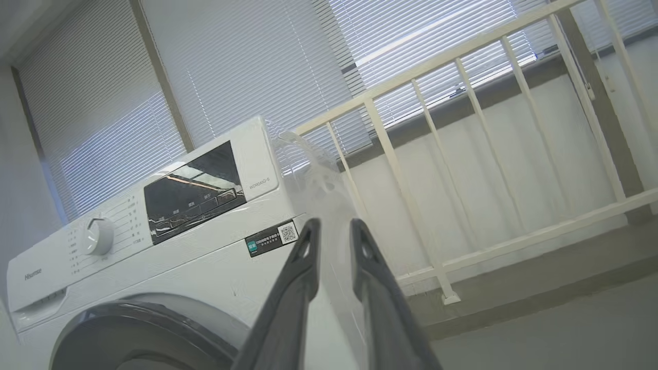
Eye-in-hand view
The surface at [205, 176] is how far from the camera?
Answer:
It's 30.7 centimetres away.
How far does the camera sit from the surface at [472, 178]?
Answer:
103.4 centimetres or so.
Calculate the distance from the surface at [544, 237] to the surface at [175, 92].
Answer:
They're about 181.2 centimetres apart.
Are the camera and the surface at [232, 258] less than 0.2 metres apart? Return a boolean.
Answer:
False
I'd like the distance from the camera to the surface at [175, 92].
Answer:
Somewhere near 131.2 centimetres.
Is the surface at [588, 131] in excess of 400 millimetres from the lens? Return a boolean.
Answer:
True
